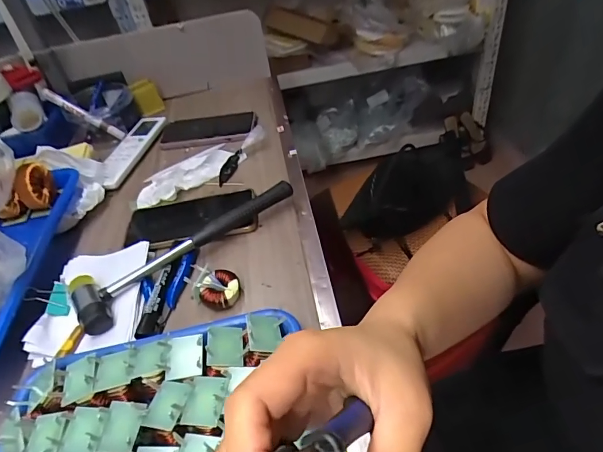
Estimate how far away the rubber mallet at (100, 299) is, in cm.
46.5
